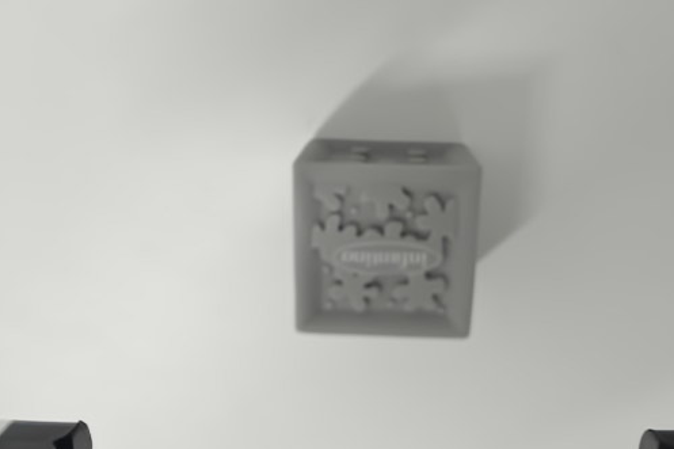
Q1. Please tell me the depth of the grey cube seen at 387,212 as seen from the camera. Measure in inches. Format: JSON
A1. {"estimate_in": 8.0}

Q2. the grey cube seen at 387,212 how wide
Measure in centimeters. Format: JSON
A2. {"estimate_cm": 5.4}

